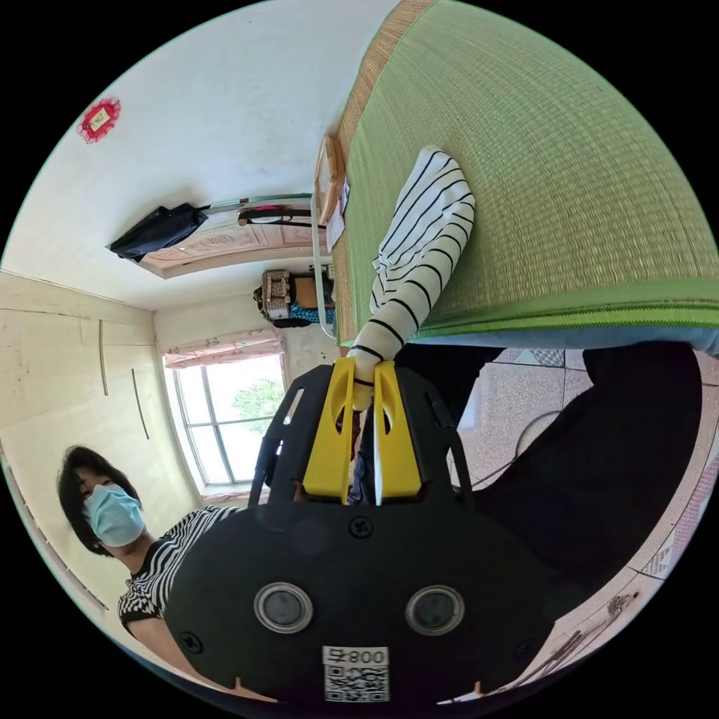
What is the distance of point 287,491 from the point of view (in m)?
0.056

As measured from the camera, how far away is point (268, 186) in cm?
91.2

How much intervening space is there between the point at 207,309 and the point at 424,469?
11.702ft

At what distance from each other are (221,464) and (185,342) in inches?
87.50

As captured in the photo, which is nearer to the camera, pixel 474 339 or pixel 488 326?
pixel 488 326

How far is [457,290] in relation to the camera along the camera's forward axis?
0.252 m

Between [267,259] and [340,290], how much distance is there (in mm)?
1496

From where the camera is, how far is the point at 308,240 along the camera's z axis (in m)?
1.817

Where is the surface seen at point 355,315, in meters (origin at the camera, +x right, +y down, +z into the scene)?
(-0.030, -0.178, 0.747)

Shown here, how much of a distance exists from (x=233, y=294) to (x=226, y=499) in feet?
11.327

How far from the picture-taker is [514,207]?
0.459 ft

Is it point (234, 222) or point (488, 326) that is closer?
point (488, 326)

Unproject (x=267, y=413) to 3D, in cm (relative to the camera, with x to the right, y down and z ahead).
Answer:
(-156.4, 79.0, 314.4)

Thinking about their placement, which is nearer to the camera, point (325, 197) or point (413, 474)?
point (413, 474)

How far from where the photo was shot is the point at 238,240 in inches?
57.73

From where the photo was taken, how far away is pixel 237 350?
2.741 m

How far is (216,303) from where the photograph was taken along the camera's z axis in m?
2.609

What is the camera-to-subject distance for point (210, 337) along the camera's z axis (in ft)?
8.719

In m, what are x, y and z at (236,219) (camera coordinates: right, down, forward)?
(-0.913, -1.046, 1.122)

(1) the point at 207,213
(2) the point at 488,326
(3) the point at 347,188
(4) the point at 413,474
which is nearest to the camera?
(4) the point at 413,474

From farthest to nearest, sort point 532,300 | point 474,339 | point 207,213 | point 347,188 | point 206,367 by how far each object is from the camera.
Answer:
point 206,367 > point 207,213 > point 347,188 > point 474,339 > point 532,300

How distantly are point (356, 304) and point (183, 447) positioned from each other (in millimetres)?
3914
